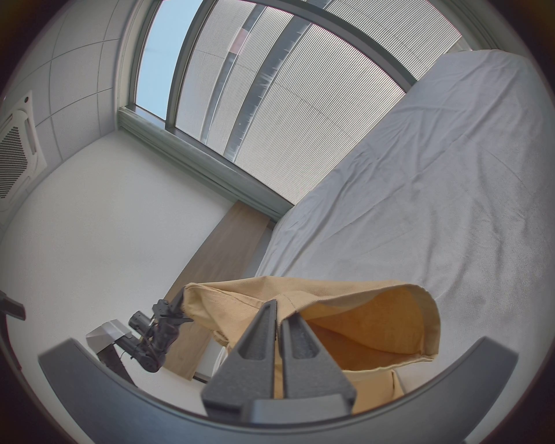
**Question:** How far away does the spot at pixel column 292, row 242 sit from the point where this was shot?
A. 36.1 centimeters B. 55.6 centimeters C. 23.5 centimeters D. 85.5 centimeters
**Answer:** D

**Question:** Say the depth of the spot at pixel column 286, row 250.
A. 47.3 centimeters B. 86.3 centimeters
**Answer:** B

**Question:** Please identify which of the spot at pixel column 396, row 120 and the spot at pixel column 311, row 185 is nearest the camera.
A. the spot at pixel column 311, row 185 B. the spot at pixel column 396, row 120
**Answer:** B

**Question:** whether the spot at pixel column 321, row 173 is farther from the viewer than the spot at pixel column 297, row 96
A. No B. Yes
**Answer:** B

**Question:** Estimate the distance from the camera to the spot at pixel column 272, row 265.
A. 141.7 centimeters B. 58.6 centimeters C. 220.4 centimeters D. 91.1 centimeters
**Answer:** D

